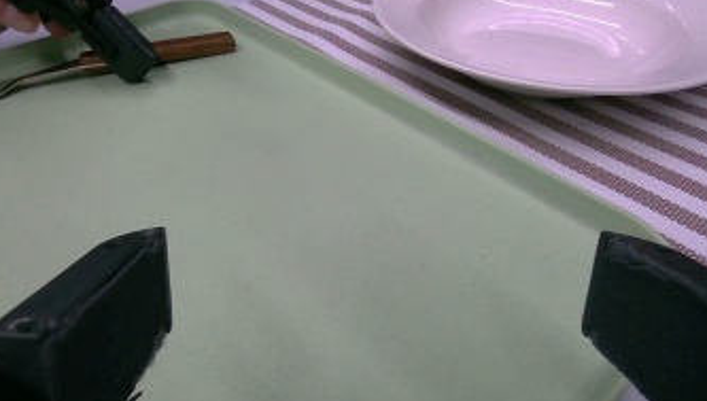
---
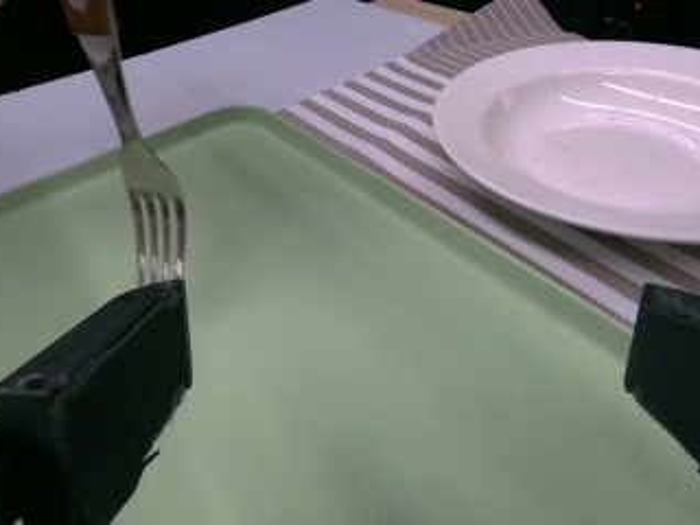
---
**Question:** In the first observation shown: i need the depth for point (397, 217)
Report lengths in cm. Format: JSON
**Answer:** {"result_cm": 19.8}

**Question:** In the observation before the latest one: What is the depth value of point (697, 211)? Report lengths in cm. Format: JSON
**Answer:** {"result_cm": 20.5}

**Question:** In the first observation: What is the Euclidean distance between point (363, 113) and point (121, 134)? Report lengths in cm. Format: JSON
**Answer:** {"result_cm": 13.3}

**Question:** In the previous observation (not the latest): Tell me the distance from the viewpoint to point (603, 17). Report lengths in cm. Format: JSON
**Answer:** {"result_cm": 31.9}

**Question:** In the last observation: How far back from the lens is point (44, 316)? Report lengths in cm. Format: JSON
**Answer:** {"result_cm": 23.4}

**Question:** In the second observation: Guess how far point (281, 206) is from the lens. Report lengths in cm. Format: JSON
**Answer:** {"result_cm": 27.8}

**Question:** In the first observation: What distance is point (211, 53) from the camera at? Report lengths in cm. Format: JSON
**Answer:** {"result_cm": 31.0}

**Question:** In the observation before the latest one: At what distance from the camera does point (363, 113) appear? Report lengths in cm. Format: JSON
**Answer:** {"result_cm": 25.5}

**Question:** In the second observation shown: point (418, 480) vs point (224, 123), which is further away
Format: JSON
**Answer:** {"result": "point (224, 123)"}

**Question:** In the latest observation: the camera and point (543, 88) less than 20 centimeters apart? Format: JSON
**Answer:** {"result": false}

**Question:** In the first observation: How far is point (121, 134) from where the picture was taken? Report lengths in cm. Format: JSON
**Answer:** {"result_cm": 24.6}

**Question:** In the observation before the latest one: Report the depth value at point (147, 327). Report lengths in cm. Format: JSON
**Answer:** {"result_cm": 7.3}

